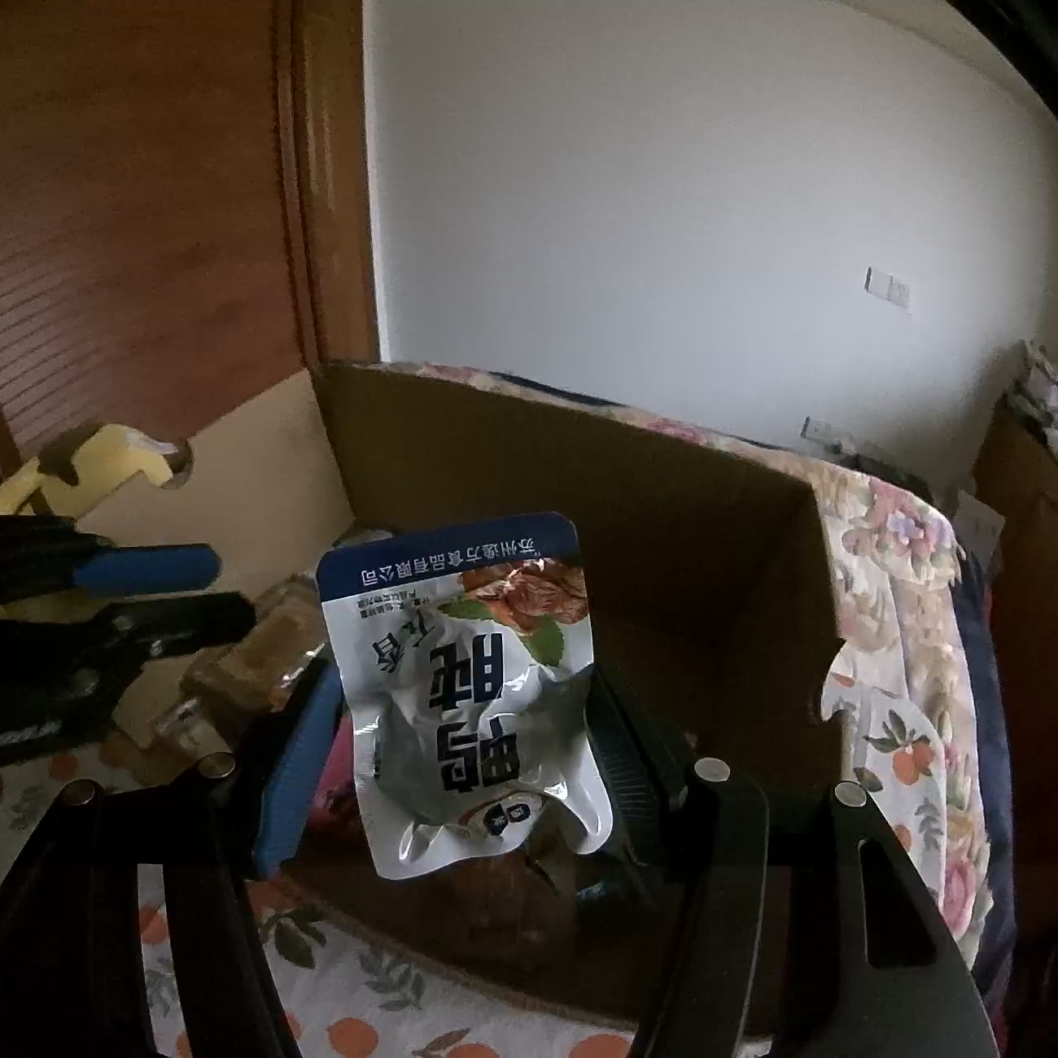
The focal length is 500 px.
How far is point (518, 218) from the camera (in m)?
1.55
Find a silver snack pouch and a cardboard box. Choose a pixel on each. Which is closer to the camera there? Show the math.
Silver snack pouch: pixel (460, 630), depth ≈ 11.5 cm
Cardboard box: pixel (704, 553), depth ≈ 24.9 cm
Depths: 11.5 < 24.9
Closer to the camera: silver snack pouch
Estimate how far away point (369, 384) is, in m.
0.29
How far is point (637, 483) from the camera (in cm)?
24.9
